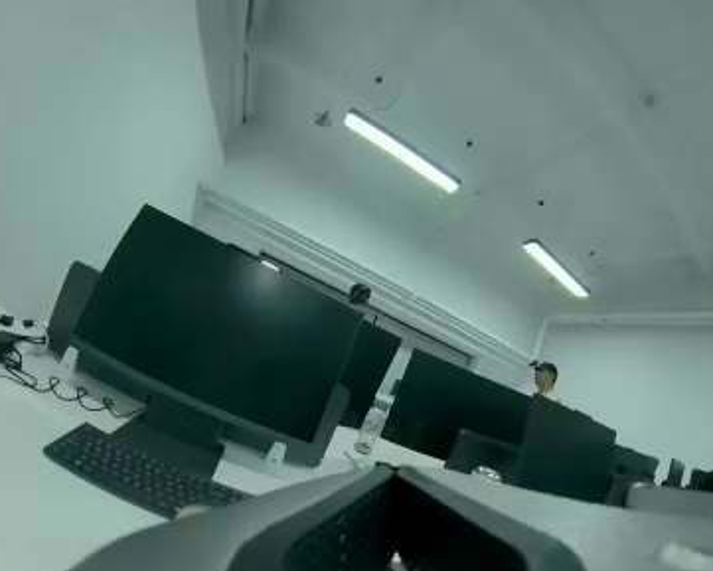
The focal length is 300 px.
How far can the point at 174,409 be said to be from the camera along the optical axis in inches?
21.76

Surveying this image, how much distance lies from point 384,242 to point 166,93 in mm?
2476

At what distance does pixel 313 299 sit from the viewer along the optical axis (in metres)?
0.614

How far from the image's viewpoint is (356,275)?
3275 mm

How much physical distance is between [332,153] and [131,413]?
339.9 cm

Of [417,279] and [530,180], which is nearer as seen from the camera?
[530,180]

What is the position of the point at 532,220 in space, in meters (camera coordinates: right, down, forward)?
(1.836, -0.728, 2.829)

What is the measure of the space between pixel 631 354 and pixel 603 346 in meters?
0.356

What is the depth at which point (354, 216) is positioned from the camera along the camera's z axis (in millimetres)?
3396

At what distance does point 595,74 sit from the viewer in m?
1.437

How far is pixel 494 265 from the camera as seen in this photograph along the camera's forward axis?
3.699 m

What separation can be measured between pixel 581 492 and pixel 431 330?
2.869 meters

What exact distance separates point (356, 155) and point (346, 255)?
1.158m

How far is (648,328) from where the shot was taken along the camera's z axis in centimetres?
239.2

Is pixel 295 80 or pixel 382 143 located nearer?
pixel 382 143

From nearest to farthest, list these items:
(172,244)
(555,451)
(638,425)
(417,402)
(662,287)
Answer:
(172,244)
(555,451)
(417,402)
(638,425)
(662,287)

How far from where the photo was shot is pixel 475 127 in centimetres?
234.2

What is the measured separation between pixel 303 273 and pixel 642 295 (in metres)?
4.039

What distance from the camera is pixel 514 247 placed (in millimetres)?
3289

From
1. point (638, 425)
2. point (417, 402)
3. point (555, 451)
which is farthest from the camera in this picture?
point (638, 425)

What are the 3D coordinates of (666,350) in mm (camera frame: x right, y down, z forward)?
(3202, 598, 2106)

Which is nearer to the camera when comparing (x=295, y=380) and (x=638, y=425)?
(x=295, y=380)

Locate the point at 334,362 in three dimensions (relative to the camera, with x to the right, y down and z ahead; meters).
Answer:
(-0.046, 0.157, 0.597)
